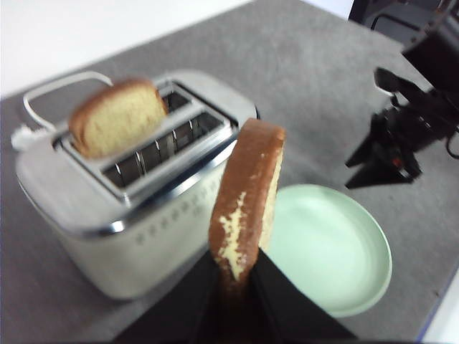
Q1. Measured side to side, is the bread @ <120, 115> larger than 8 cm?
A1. no

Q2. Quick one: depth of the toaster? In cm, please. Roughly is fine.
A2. about 29 cm

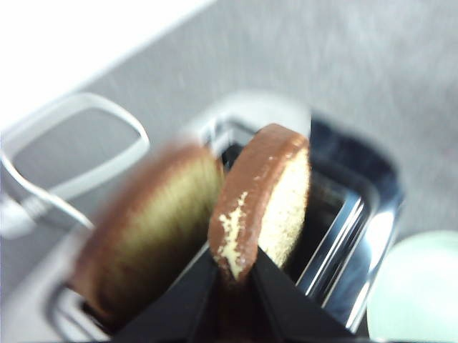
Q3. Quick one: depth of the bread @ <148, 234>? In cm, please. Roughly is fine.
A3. about 17 cm

